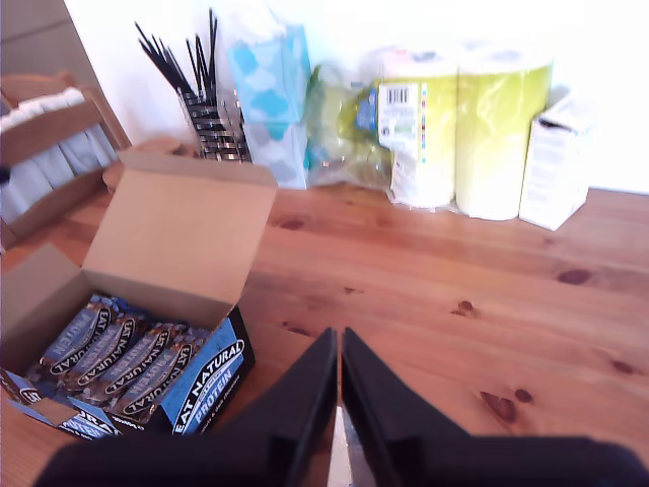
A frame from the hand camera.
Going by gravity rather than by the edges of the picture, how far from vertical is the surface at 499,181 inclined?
approximately 1 degree
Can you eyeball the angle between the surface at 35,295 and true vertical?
approximately 40 degrees
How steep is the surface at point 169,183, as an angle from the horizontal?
approximately 33 degrees
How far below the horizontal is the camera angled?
approximately 36 degrees
